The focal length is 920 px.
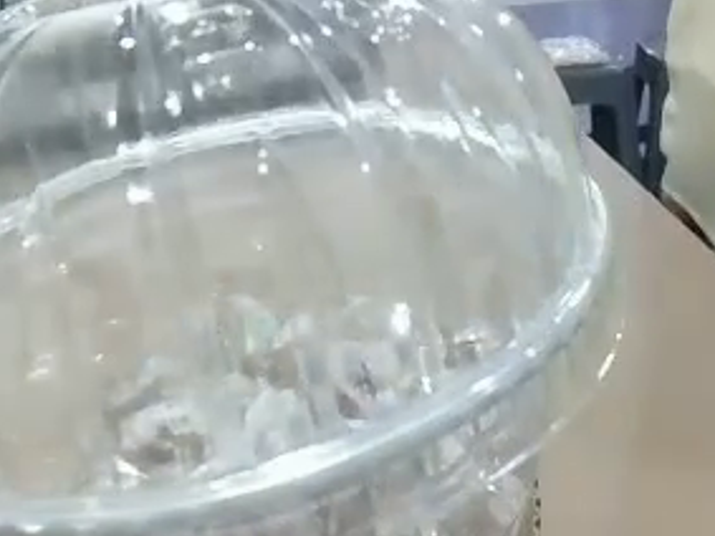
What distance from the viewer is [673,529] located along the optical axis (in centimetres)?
27.9

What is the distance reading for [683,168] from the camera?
1.927ft

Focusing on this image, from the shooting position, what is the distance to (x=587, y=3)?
426.7 centimetres

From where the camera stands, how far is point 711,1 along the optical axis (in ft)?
1.742

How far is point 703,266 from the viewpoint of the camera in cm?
42.2

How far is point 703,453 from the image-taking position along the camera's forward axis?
30.8cm

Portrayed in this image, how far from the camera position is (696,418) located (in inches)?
12.84
